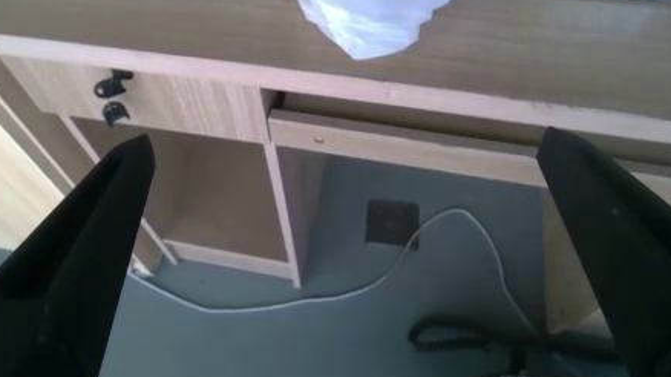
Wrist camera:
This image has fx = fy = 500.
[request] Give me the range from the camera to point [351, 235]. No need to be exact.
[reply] Approximately 113 centimeters.
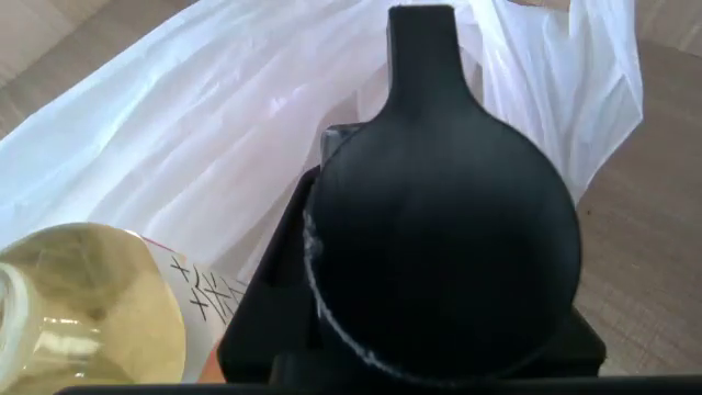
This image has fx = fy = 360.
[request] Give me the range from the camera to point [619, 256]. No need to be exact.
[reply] Approximately 20 centimeters.
